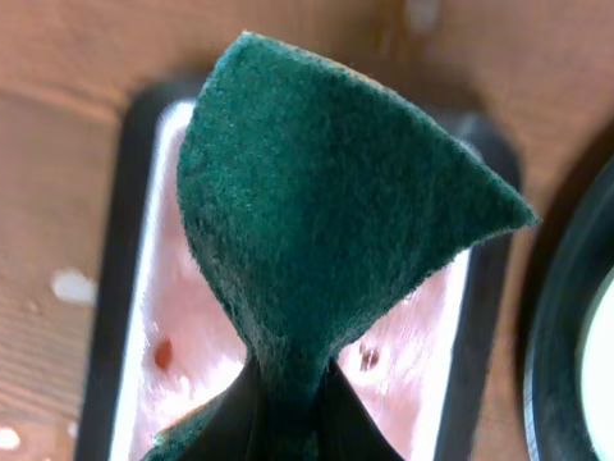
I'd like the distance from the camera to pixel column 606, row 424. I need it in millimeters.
Roughly 221 mm.
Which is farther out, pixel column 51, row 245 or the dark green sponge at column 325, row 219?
Pixel column 51, row 245.
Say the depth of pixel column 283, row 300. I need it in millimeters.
Roughly 76 mm.
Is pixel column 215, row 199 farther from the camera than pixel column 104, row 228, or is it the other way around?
Pixel column 104, row 228.
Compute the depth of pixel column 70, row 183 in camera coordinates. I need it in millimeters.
Roughly 236 mm.
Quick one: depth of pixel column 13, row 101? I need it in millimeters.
Roughly 235 mm.
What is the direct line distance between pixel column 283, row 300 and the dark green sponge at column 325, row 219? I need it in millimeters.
Roughly 17 mm.
